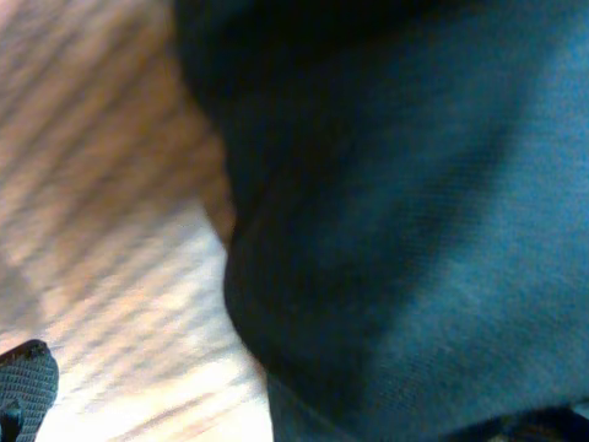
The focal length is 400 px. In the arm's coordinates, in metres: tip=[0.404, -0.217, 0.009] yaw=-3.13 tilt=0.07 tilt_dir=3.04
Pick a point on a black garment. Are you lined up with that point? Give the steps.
Black garment: at (422, 120)
Where the gripper would land: (236, 321)
Gap right in the image ≈ 0.029 m
Gap up in the image ≈ 0.060 m
Image right, in the arm's axes = (cos(yaw), sin(yaw)) = (cos(-3.13), sin(-3.13)) = (-1.000, -0.012)
Image up, in the arm's axes = (-sin(yaw), cos(yaw)) = (0.012, -1.000)
Move = gap right · image right + gap up · image up = 0.029 · (-1.000, -0.012) + 0.060 · (0.012, -1.000) = (-0.028, -0.060) m
Goal = tip + move = (0.404, -0.217) + (-0.028, -0.060) = (0.376, -0.277) m
Distance to move = √((-0.028)² + (-0.060)²) = 0.066 m
Lined up (within 0.02 m)? 0.066 ≥ 0.02, so no
